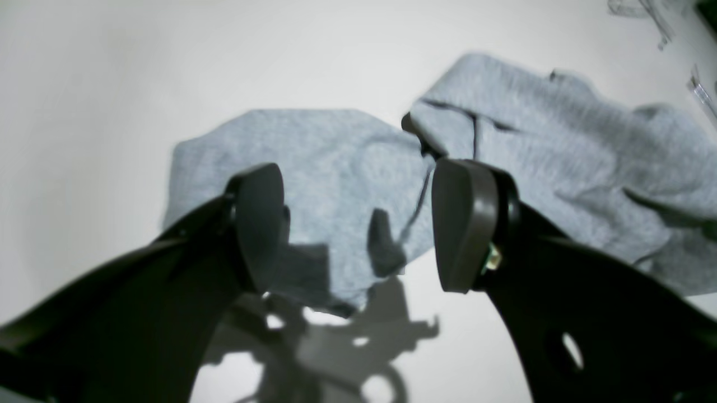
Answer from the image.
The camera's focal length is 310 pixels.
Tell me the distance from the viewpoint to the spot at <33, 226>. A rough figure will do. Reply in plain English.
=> The spot at <33, 226> sits about 195 millimeters away.
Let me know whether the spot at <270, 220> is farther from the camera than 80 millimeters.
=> Yes
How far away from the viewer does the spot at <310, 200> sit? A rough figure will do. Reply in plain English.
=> Depth: 219 millimeters.
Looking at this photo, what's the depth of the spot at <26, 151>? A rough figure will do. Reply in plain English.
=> 208 millimeters, roughly.
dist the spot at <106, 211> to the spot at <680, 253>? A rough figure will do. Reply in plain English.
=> I'd say 465 millimeters.
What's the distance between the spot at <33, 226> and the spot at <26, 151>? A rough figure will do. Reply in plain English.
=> About 57 millimeters apart.
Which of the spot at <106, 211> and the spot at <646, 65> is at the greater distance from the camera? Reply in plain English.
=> The spot at <646, 65>.
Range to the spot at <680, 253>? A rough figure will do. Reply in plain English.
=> Estimated at 267 millimeters.
